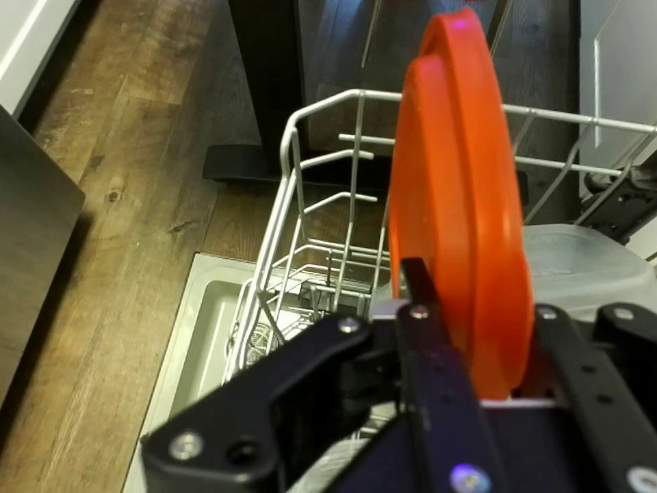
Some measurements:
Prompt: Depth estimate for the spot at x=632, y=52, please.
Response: 83.9 centimeters

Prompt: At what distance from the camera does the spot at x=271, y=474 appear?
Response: 8.7 centimeters

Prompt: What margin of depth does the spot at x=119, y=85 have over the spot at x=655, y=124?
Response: 47.9 centimeters

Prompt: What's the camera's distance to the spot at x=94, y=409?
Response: 94.1 centimeters

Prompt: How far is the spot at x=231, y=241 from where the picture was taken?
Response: 106.3 centimeters

